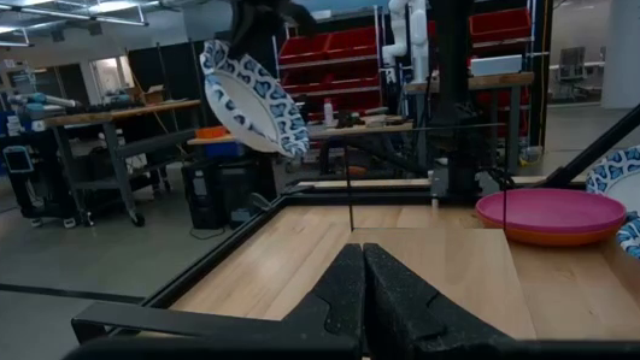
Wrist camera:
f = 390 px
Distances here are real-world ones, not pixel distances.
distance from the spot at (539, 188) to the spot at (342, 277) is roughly 25.4 inches
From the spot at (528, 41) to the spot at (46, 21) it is 211.7 inches.
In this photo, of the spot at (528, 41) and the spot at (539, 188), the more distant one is the spot at (528, 41).
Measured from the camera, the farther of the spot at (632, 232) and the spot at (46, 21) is the spot at (46, 21).
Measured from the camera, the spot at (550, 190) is 23.8 inches away.
